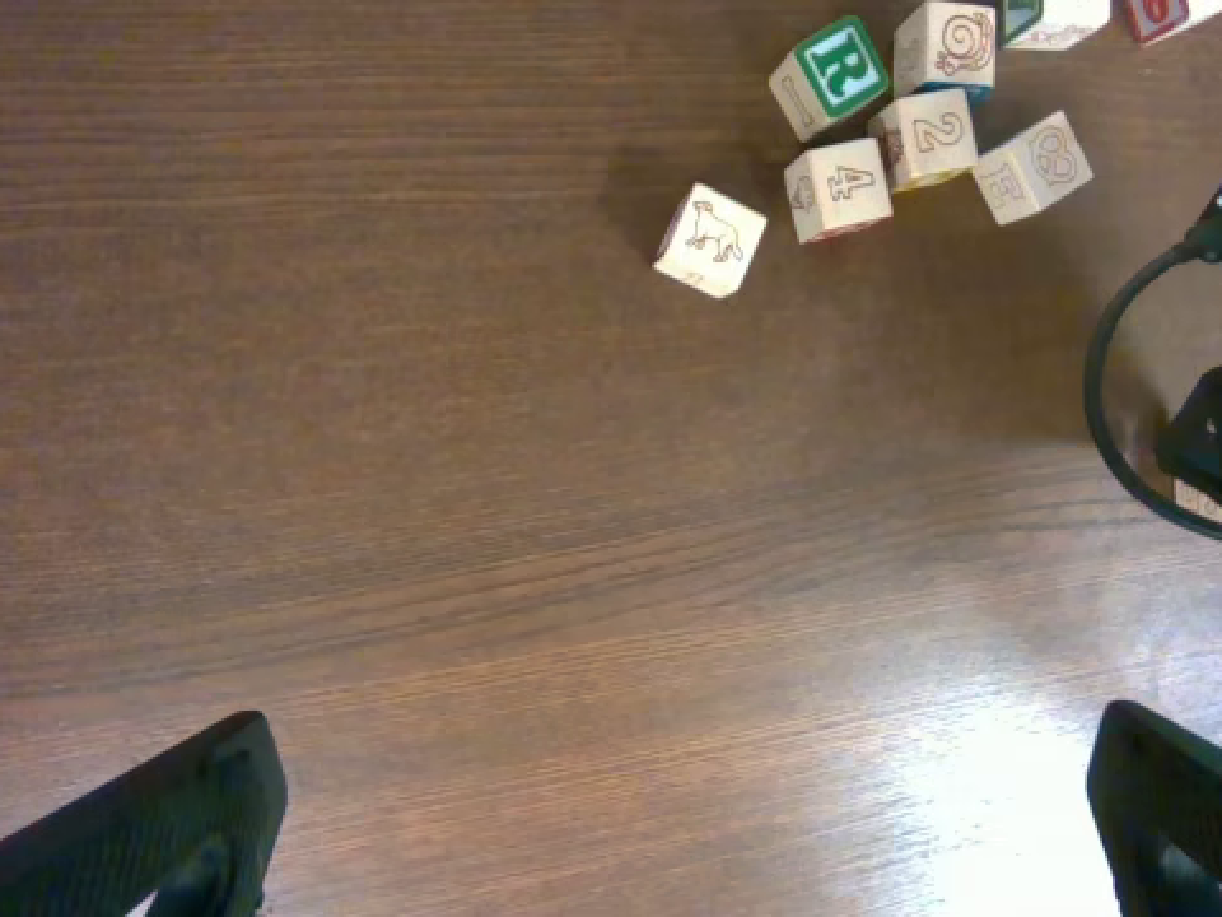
Question: In the real world, how wide is the plain pale cube at column 716, row 230?
Answer: 1.2 inches

Question: Please report the distance between the lens and the block at column 828, row 80.
Answer: 12.1 inches

Question: the depth at the plain pale cube at column 716, row 230?
Answer: 11.9 inches

Question: need distance the block at column 828, row 80 to the plain pale cube at column 716, row 230
Answer: 2.8 inches

